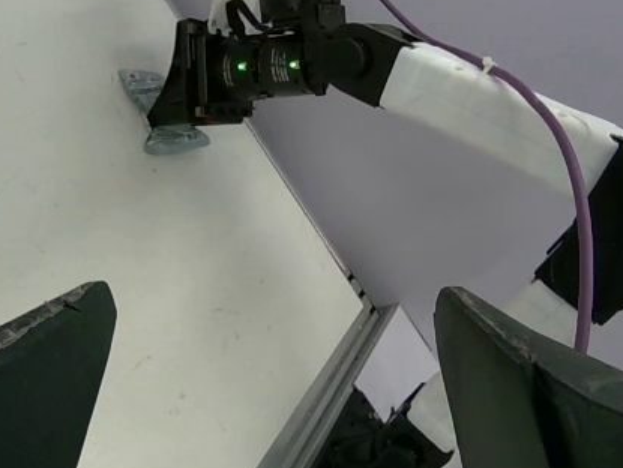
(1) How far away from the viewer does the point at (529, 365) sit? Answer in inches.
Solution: 3.6
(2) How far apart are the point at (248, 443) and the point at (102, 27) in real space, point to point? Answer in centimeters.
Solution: 46.8
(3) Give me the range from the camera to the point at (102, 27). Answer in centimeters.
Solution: 63.7
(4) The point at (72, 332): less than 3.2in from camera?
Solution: no
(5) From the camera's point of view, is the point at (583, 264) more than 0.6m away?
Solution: no
